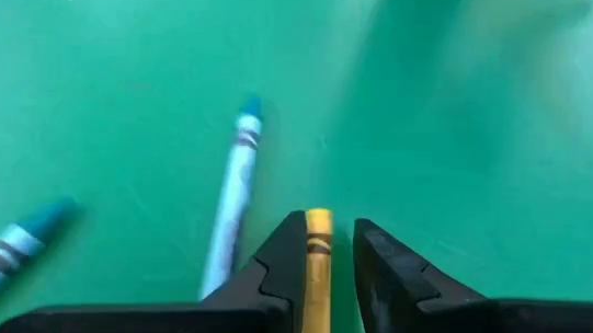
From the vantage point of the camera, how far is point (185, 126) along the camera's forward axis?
0.425 ft

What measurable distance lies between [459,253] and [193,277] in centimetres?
9.0

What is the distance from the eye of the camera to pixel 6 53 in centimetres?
12.8

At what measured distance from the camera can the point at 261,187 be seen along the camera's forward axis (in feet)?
0.399

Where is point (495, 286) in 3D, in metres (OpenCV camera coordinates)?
(0.068, 0.041, 0.121)

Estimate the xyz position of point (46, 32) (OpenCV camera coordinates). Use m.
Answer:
(-0.097, -0.052, 0.137)

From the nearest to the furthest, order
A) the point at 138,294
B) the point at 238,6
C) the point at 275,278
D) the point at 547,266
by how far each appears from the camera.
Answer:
the point at 275,278
the point at 138,294
the point at 547,266
the point at 238,6

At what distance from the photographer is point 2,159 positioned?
11.4 cm

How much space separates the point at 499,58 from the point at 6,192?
0.678 ft

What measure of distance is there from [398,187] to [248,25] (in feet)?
0.311

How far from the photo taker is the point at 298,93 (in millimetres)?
144

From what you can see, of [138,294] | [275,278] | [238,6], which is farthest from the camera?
[238,6]

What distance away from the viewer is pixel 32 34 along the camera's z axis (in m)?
0.134

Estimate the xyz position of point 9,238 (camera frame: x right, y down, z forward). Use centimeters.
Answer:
(-7.9, 2.0, 9.7)

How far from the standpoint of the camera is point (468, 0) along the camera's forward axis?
0.615 ft

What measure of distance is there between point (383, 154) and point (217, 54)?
78 millimetres

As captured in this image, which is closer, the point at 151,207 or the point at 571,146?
the point at 151,207

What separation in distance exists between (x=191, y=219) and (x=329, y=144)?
5.6cm

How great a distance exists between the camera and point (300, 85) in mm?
146

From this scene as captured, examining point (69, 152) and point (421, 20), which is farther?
point (421, 20)

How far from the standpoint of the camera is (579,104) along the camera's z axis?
0.542 ft

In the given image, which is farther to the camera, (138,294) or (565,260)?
(565,260)

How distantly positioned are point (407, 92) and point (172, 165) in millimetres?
100
